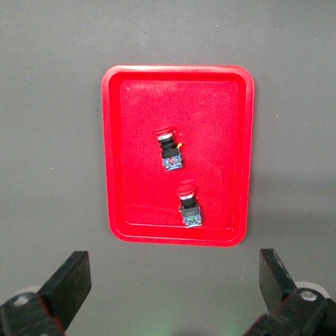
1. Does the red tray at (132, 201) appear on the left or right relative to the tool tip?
left
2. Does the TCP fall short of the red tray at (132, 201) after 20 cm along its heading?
Yes
